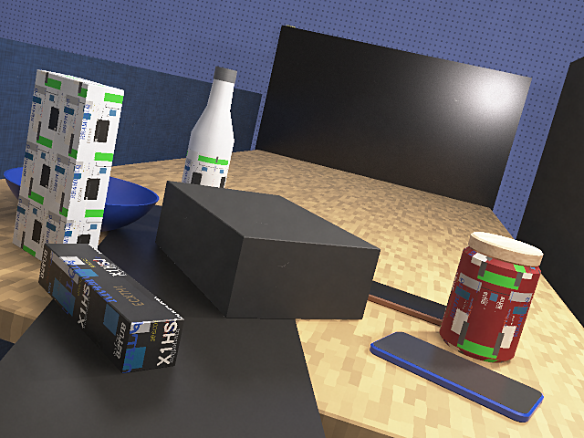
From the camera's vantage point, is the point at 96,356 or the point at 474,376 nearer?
the point at 96,356

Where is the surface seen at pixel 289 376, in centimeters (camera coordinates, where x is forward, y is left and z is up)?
(48.5, 0.2, -12.6)

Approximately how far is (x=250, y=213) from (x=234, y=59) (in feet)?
10.35

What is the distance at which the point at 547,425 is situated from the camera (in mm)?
509

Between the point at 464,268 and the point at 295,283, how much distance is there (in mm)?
179

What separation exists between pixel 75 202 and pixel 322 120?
1708 millimetres

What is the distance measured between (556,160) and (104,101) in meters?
1.61

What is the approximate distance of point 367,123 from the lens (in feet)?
7.19

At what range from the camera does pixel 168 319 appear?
1.449ft

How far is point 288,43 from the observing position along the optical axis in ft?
7.26

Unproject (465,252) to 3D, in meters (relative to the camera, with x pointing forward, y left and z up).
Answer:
(0.635, -0.182, -0.035)

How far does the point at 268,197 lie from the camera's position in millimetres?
797

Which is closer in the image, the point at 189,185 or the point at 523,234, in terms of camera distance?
the point at 189,185

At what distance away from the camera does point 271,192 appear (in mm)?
1369

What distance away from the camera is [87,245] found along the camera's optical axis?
56.8cm

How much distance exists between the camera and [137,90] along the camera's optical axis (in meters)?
1.33

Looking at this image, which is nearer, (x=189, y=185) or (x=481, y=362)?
(x=481, y=362)
